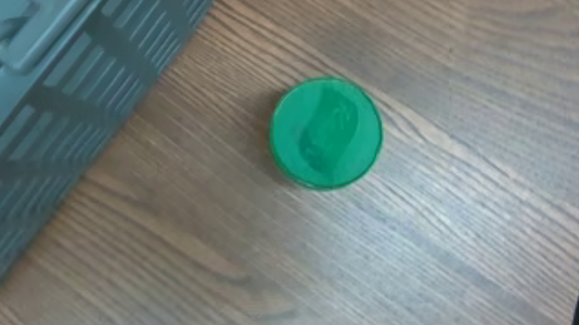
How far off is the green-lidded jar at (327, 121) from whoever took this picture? That's 349 millimetres.
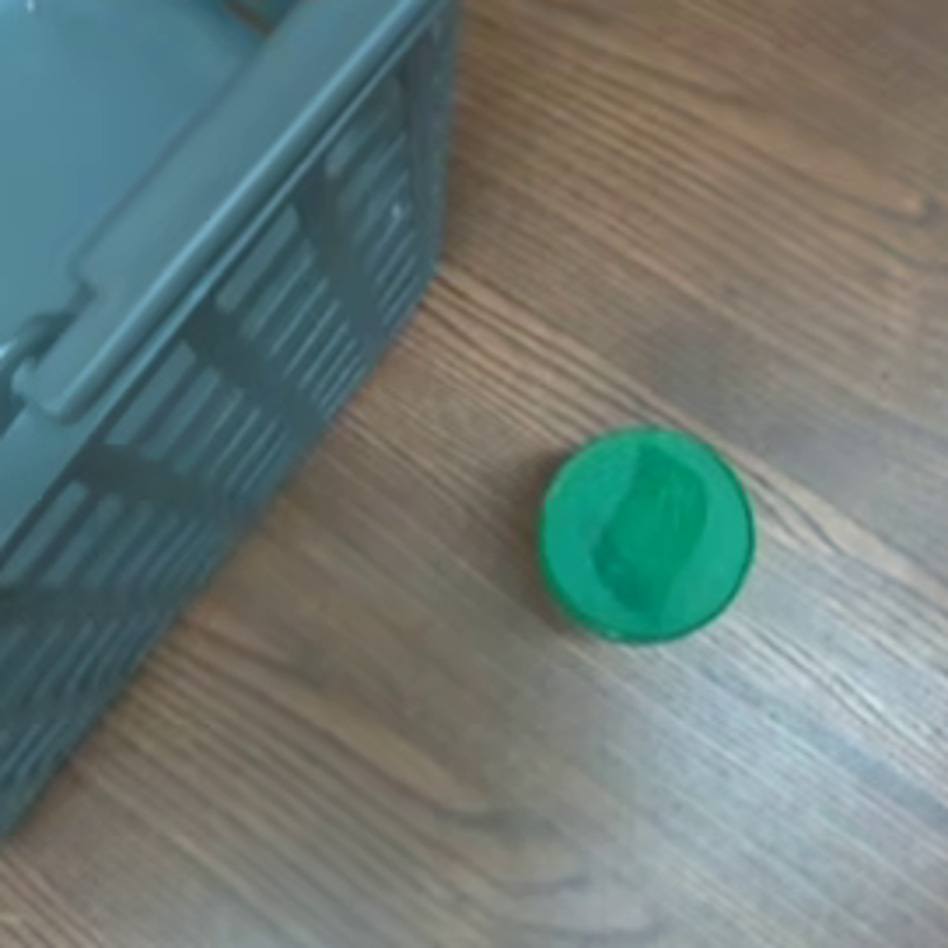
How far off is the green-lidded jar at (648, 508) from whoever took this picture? That's 349 millimetres.
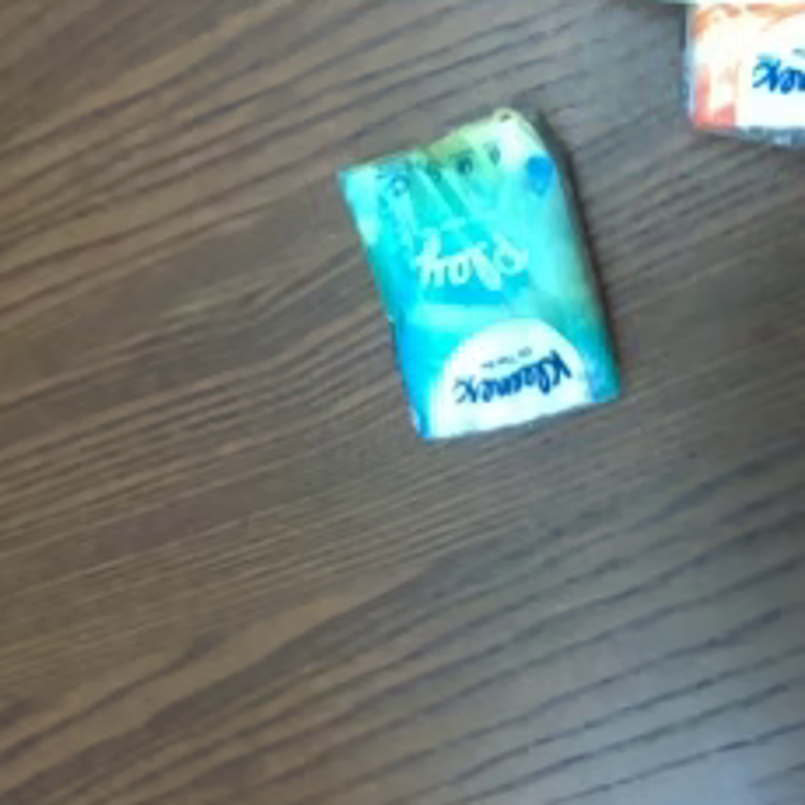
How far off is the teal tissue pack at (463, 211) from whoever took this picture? That's 270 millimetres.
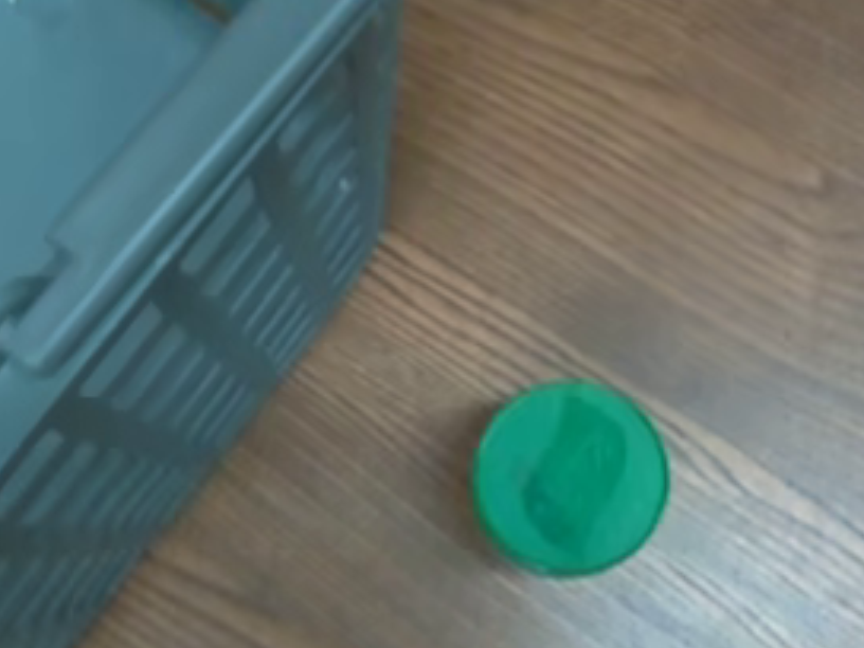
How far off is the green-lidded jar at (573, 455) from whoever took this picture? That's 349 millimetres.
